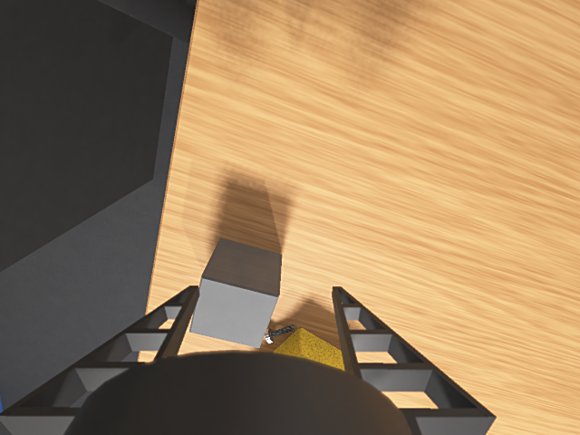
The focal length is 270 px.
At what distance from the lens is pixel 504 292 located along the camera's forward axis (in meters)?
0.23

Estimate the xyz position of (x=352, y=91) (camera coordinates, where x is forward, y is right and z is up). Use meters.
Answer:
(0.165, 0.039, 0.077)

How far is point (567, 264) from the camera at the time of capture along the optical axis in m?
0.22

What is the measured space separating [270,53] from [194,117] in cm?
6.1

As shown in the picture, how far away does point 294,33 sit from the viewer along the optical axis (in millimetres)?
153

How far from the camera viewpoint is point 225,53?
0.516 ft

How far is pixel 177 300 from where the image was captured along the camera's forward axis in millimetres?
115

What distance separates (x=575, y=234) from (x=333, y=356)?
21.5cm

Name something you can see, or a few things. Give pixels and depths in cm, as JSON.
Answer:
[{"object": "bolt", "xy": [277, 332], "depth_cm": 24.0}, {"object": "block", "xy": [237, 294], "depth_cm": 16.8}]

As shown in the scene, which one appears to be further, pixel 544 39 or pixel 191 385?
pixel 544 39

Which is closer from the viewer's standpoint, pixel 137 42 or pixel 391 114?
pixel 391 114

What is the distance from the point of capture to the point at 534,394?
0.935ft

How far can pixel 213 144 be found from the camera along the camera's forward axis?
179 mm

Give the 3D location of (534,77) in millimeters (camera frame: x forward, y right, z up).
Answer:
(161, 147, 84)

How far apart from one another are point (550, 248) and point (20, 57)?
721mm

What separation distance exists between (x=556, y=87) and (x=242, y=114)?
19.3cm

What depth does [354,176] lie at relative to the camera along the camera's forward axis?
187 mm

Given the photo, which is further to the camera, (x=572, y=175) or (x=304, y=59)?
(x=572, y=175)
